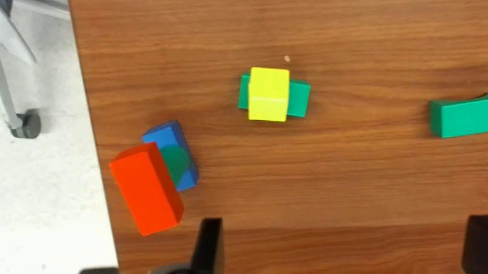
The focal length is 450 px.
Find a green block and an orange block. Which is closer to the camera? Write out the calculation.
Green block: at (462, 117), depth ≈ 37.8 cm
Orange block: at (137, 166), depth ≈ 30.5 cm
Comparison: 30.5 < 37.8
Closer: orange block
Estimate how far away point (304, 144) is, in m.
0.421
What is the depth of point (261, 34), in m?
0.386
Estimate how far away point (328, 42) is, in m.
0.387
